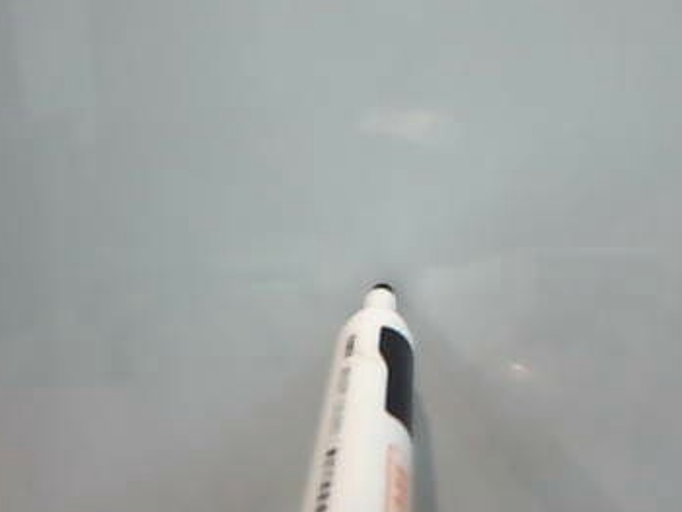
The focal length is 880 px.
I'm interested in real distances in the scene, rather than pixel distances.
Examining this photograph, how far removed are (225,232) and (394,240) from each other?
0.056 meters

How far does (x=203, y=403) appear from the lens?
0.255m

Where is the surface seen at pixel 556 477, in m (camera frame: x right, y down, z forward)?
(0.043, 0.044, 0.173)

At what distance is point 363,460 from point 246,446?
0.128 meters

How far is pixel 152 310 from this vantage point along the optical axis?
26.2 centimetres

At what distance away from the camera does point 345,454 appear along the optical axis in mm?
125

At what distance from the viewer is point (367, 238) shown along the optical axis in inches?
7.84

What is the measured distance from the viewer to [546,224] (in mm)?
166

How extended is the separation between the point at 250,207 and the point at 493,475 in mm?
89

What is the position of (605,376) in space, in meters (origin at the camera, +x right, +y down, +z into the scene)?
(0.049, 0.022, 0.161)

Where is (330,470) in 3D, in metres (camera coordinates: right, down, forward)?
(-0.001, 0.030, 0.123)

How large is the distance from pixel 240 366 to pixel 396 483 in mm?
123

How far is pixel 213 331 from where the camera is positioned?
244mm

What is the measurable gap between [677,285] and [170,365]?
0.516 ft

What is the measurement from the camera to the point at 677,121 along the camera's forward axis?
0.144 meters

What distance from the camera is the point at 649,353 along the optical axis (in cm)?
15.4

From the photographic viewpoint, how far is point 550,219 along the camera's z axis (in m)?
0.165
